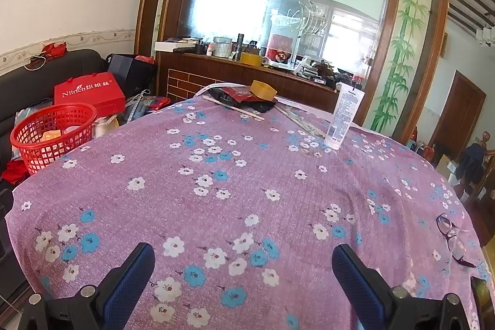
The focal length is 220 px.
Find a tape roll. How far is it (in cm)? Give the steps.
Pixel: (263, 91)
Edge pixels: (250, 86), (275, 96)
Span in the image = √((275 - 250)² + (96 - 86)²) = 27 px
Physical span ≈ 7.5 cm
Depth = focal length · physical span / span in the image = 220 · 7.5 / 27 = 61.1 cm
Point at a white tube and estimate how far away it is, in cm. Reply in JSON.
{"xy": [344, 116], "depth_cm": 46.1}
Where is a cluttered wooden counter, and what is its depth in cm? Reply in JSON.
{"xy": [247, 67], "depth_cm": 93.4}
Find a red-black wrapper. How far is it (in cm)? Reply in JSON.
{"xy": [244, 98], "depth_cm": 54.6}
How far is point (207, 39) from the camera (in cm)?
107.3
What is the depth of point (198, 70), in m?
1.061
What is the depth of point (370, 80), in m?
0.776
